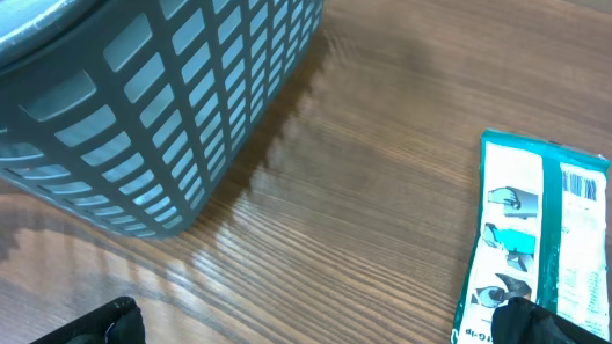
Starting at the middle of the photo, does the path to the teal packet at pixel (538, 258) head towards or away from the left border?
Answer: away from
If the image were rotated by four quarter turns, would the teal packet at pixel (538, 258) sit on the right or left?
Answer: right
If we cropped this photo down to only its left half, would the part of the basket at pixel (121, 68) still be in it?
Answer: yes
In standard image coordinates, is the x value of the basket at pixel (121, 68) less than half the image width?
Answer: yes
